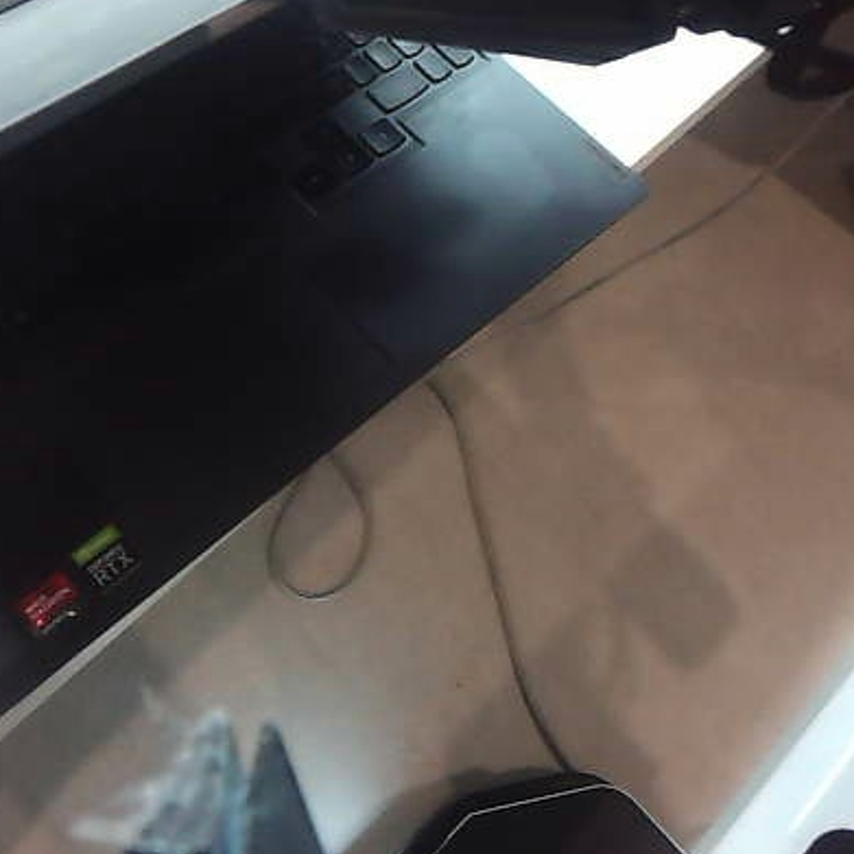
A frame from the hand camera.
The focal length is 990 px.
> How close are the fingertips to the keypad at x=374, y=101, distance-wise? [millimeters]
398 mm
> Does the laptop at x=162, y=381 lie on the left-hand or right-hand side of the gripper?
Left
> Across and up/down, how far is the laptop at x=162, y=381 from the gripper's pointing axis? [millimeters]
Left: 58 mm; down: 108 mm
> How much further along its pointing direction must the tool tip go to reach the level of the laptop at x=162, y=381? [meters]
0.258 m
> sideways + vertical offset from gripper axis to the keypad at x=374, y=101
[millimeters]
Right: 23 mm; down: 37 mm
